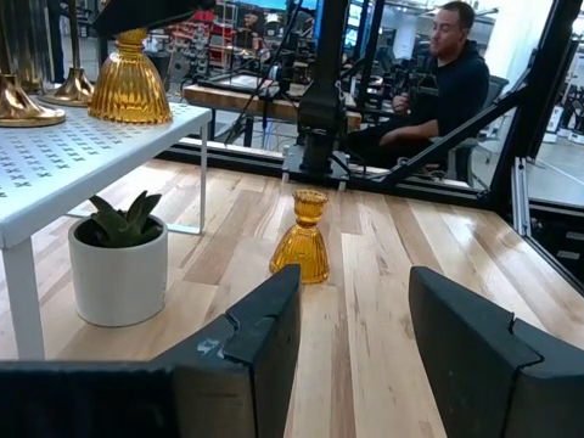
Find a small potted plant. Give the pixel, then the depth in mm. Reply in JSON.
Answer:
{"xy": [118, 260], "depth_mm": 324}

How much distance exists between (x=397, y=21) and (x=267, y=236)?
3094 millimetres

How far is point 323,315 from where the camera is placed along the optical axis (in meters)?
0.391

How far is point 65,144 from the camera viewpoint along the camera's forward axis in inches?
11.15

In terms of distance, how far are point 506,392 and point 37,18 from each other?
0.475 m

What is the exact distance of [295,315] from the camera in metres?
0.091

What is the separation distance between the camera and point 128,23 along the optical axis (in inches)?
12.46

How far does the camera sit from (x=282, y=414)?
0.083 m

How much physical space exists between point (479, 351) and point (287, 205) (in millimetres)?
605

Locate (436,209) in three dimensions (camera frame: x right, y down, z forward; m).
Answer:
(0.281, -0.018, 0.748)

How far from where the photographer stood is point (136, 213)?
13.76 inches

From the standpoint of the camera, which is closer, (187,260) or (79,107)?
(79,107)

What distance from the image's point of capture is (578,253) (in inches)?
31.89

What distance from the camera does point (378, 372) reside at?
32.6 centimetres

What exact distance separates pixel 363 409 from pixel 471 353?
252 mm

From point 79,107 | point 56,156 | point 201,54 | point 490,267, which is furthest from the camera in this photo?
point 201,54

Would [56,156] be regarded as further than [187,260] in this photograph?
No

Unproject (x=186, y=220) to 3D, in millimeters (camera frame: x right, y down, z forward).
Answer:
(-144, 3, 557)
